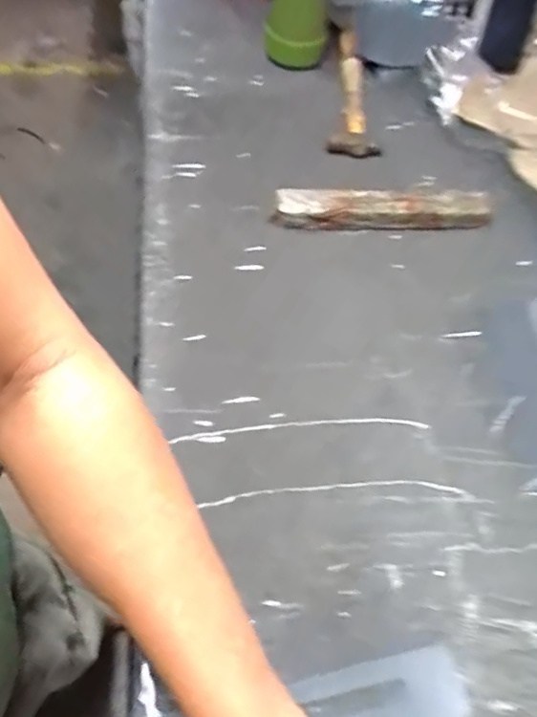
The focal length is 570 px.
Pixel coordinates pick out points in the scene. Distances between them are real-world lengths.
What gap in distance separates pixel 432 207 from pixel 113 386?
51.5cm

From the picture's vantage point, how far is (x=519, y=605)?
1.471 ft

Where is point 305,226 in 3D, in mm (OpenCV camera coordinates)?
(44, -158, 684)

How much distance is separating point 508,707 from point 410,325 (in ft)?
1.141

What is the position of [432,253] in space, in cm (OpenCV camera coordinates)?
(18.8, -12.0, 65.7)

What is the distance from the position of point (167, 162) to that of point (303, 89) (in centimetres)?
27.6

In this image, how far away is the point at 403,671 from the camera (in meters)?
0.413

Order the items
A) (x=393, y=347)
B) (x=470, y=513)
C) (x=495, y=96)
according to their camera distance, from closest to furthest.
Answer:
(x=470, y=513) < (x=393, y=347) < (x=495, y=96)

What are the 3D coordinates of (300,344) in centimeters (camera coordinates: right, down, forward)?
(3.3, -1.4, 59.5)

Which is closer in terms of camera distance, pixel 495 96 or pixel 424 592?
pixel 424 592

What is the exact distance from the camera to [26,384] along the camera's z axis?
0.276m

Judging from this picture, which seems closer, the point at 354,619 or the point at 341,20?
the point at 354,619

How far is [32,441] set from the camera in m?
0.282

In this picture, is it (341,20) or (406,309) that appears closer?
(406,309)

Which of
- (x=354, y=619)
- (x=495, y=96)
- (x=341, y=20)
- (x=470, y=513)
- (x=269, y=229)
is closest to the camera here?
(x=354, y=619)

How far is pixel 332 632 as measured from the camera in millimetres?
427

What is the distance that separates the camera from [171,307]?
0.602m

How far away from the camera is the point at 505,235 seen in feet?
2.276

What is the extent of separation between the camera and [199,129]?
790 millimetres

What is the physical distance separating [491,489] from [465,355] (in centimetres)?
15.3

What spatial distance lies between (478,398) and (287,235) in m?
0.279

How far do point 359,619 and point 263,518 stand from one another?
0.106m

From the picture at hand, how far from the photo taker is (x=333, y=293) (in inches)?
24.52
